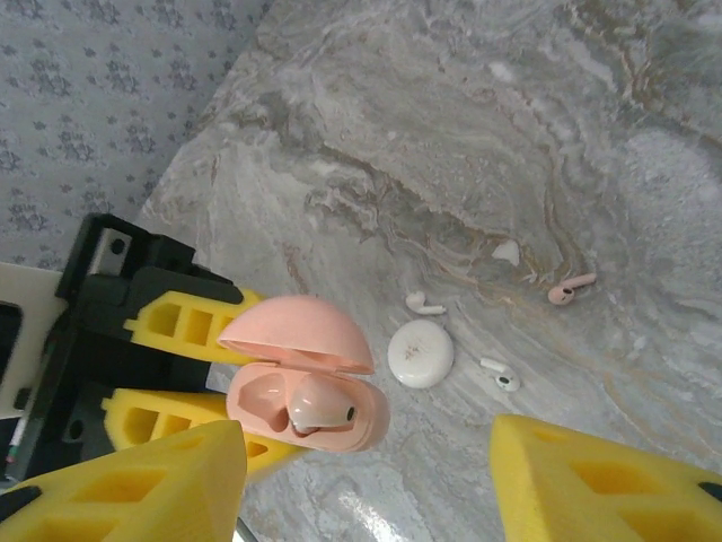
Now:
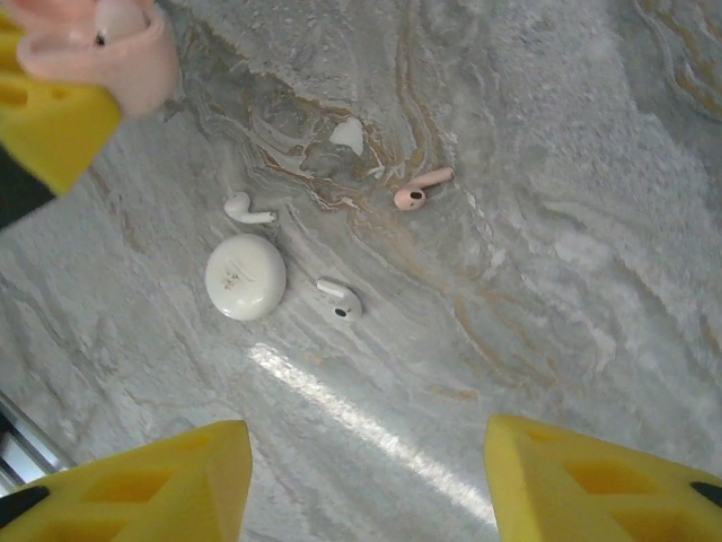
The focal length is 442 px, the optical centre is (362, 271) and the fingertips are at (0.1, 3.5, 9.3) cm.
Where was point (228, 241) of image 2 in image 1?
[408, 324]
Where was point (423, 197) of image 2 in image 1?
[572, 294]
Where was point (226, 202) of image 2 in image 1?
[406, 297]
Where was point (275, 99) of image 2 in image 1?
[449, 228]
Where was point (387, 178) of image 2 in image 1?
[539, 282]
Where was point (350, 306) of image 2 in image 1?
[512, 375]
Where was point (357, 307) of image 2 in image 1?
[515, 380]
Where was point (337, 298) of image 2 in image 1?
[498, 373]
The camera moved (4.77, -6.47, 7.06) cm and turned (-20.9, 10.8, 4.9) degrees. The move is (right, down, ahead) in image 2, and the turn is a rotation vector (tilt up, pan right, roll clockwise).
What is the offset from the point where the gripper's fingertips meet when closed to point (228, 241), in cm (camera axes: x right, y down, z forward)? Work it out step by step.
Same point in image 1: (408, 324)
Lens distortion: small
With the camera's turn undone = (408, 324) rotated by (20.9, -10.8, -4.9) degrees = (321, 159)
Parallax in x = 321 - 228 = 93 px
Pixels from centre = 321 - 362 = -41 px
Depth = (focal length * move right - pixels from centre * move ahead) / parallax = (442 * 4.77 - (-41) * 7.06) / 93 = (2108.34 - (-289.46)) / 93 = 2397.8 / 93 = 25.8 cm
Right of the camera = (x - centre x) * depth / focal length = (228 - 362) * 25.8 / 442 = -7.8 cm
Down from the camera = (y - centre y) * depth / focal length = (241 - 271) * 25.8 / 442 = -1.8 cm
Offset = (right, down, depth) - fingertips = (-7.8, -1.8, 25.8) - (0.1, 3.5, 9.3) = (-7.9, -5.3, 16.5) cm
Between the fingers? no
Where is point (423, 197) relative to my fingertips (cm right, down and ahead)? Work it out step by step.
Same point in image 1: (572, 294)
Lens distortion: small
With the camera's turn undone = (572, 294) rotated by (20.9, -10.8, -4.9) degrees = (479, 117)
Parallax in y = 117 - 197 = -80 px
Pixels from centre = 117 - 271 = -154 px
Depth = (focal length * move down - pixels from centre * move ahead) / parallax = (442 * (-6.47) - (-154) * 7.06) / (-80) = (-2859.74 - (-1087.24)) / (-80) = -1772.5 / (-80) = 22.2 cm
Right of the camera = (x - centre x) * depth / focal length = (423 - 362) * 22.2 / 442 = 3.1 cm
Down from the camera = (y - centre y) * depth / focal length = (197 - 271) * 22.2 / 442 = -3.7 cm
Offset = (right, down, depth) - fingertips = (3.1, -3.7, 22.2) - (0.1, 3.5, 9.3) = (3.0, -7.2, 12.9) cm
Between the fingers? no
